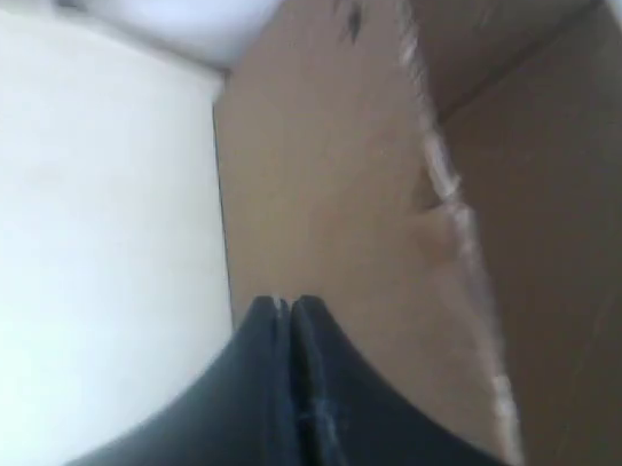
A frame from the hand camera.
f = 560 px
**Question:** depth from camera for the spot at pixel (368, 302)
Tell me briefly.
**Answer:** Around 25.2 centimetres.

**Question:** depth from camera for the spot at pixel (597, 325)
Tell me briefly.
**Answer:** Around 37.6 centimetres.

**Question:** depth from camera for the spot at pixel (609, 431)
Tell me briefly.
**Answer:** Around 36.8 centimetres.

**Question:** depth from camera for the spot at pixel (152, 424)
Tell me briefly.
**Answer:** Around 6.8 centimetres.

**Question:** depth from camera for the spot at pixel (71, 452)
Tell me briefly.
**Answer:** Around 31.3 centimetres.

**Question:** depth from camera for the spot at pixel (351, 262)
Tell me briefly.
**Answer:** Around 26.4 centimetres.

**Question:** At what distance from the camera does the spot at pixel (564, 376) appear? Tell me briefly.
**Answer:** 39.4 centimetres or so.

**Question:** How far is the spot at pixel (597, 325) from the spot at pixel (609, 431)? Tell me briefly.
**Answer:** About 6.5 centimetres apart.

